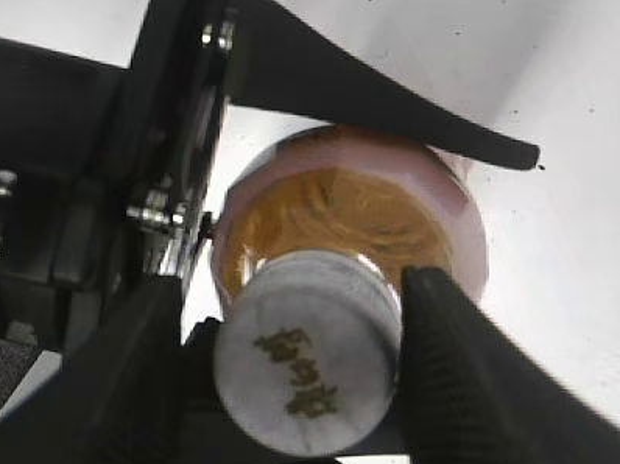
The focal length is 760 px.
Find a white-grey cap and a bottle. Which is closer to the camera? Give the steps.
White-grey cap: at (307, 338), depth ≈ 11.4 cm
Bottle: at (343, 206), depth ≈ 15.2 cm
Comparison: 11.4 < 15.2
Closer: white-grey cap
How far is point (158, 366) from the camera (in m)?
0.100
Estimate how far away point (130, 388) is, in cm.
8.7
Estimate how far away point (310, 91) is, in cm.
15.7
